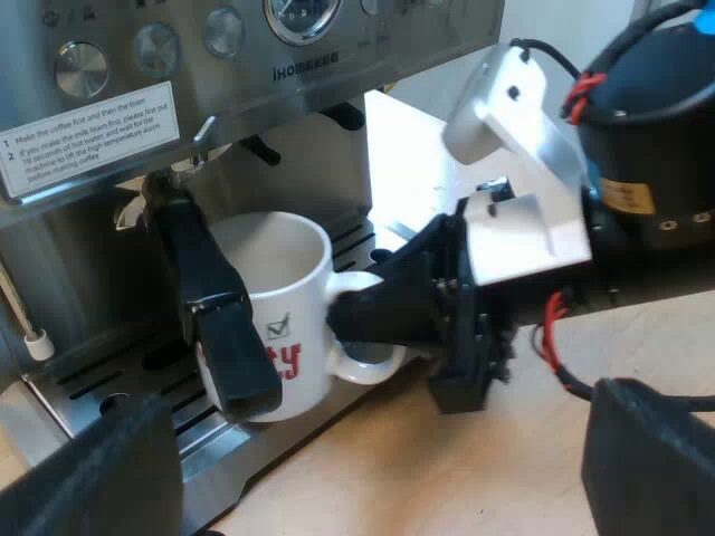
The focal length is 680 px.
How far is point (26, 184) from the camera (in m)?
0.244
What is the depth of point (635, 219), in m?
0.265
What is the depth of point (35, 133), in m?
0.237
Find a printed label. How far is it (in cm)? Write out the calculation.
Pixel: (89, 140)
Opposite edges: (79, 108), (97, 168)
Apparent span = √((97 - 79)² + (168 - 108)²) = 63 px
Actual span ≈ 2.4 cm
Depth = focal length × actual span / apparent span = 680 × 2.4 / 63 = 25.9 cm
